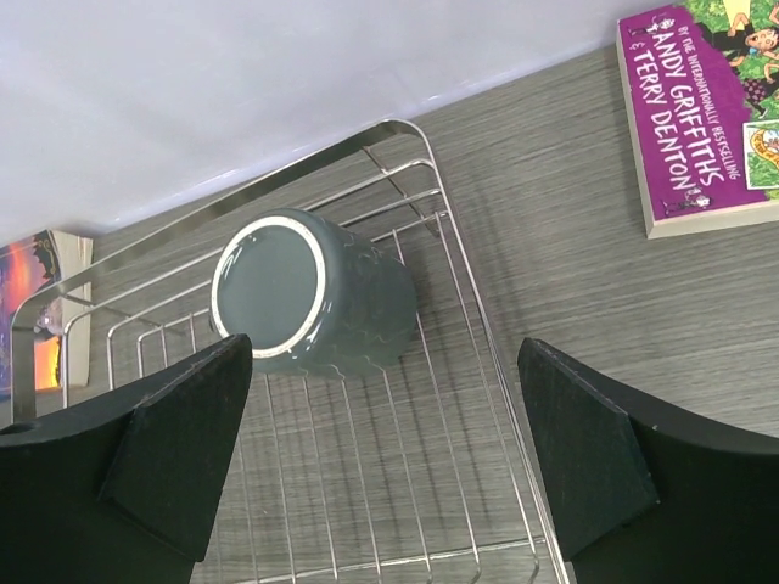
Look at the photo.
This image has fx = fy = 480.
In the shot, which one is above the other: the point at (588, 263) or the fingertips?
the point at (588, 263)
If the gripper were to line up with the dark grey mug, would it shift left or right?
left
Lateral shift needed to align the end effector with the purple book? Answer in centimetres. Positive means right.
+16.9
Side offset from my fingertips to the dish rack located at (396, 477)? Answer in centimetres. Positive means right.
+0.6
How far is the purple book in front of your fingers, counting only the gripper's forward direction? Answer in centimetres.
17.8
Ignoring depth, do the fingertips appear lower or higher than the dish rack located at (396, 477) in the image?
higher
